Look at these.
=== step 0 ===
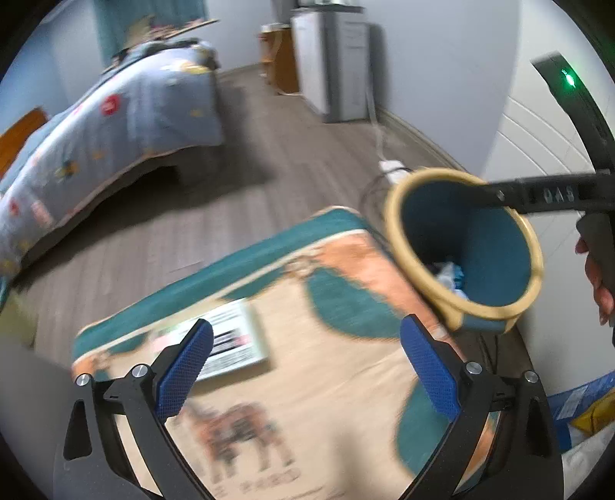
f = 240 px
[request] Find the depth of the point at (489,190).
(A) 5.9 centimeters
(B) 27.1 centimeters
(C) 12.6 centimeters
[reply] C
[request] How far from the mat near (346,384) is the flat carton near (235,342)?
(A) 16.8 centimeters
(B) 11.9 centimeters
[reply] B
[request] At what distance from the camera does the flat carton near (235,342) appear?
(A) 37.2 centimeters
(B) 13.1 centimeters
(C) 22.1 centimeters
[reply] C
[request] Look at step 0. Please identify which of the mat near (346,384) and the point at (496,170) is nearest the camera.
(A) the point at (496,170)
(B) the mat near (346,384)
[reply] B
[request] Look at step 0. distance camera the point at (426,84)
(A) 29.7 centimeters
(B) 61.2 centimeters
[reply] B
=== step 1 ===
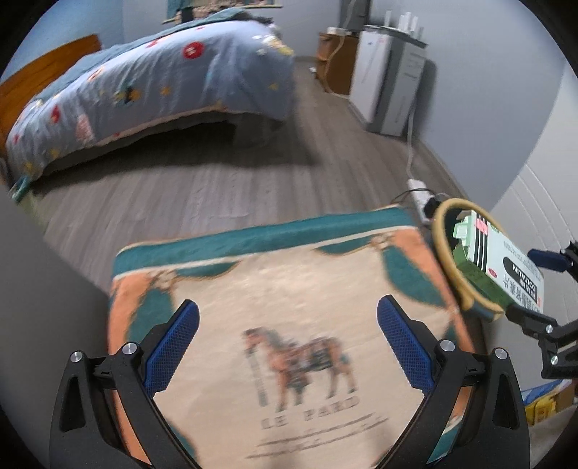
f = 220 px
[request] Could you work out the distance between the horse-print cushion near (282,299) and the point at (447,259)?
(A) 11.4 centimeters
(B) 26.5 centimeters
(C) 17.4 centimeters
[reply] B
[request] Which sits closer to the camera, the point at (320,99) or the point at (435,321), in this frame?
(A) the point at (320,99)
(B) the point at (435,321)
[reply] B
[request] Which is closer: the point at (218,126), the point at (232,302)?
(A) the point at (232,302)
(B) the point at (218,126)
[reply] A
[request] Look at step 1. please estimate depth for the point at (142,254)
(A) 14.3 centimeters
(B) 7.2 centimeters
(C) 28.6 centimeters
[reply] C
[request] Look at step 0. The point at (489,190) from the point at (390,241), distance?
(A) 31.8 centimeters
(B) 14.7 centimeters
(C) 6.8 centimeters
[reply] B
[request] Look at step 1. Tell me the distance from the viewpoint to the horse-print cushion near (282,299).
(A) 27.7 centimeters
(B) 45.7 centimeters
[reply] A
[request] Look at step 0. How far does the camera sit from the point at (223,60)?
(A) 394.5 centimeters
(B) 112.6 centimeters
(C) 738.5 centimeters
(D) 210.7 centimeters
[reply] D
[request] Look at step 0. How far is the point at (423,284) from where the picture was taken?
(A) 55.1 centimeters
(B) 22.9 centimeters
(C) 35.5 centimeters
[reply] B
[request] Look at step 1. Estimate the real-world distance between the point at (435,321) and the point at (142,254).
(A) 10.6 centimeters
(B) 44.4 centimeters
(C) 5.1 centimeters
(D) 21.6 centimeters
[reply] B
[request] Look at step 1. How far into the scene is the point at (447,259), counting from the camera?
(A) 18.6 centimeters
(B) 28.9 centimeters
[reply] B
